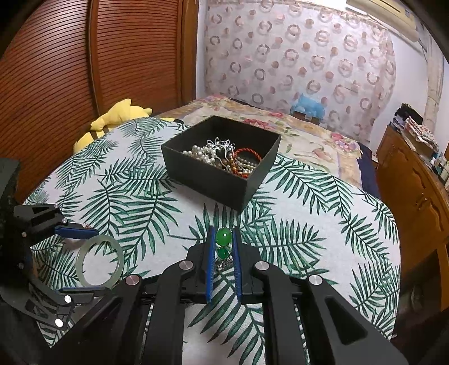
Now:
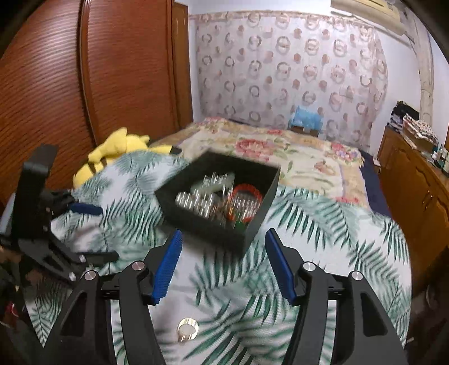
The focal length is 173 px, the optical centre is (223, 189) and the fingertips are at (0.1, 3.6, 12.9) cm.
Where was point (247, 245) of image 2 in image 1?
[246, 201]
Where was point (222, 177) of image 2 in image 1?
[223, 142]
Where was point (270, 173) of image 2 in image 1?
[270, 139]
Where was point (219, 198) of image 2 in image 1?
[221, 159]
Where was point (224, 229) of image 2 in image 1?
[227, 173]
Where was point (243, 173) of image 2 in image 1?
[244, 139]
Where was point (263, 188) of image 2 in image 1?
[263, 152]
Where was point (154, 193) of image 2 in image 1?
[160, 149]
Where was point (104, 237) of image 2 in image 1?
[106, 192]
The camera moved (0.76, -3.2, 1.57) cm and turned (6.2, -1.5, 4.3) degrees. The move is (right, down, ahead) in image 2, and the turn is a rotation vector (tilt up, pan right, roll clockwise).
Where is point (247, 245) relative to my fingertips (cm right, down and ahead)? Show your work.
Match in image 1: (246, 201)
Lens distortion: too large to triangulate
Depth ≈ 18.9 cm
Right of the camera ≈ 2.8 cm
Down from the camera ≈ 6.4 cm
From the fingertips = (right, down, depth) - fingertips = (2.8, 6.4, 18.9) - (0.1, 3.6, 12.9) = (2.7, 2.8, 6.0) cm
Between the fingers? no
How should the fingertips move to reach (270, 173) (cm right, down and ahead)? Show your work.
Match in image 1: (270, 139)
Lens distortion: too large to triangulate
Depth ≈ 25.0 cm
Right of the camera = (x - centre x) · depth / focal length = (270 - 223) · 25.0 / 173 = 6.8 cm
Down from the camera = (y - centre y) · depth / focal length = (173 - 189) · 25.0 / 173 = -2.3 cm
From the fingertips = (right, down, depth) - fingertips = (6.8, -2.3, 25.0) - (0.1, 3.6, 12.9) = (6.7, -5.9, 12.1) cm
Between the fingers? no
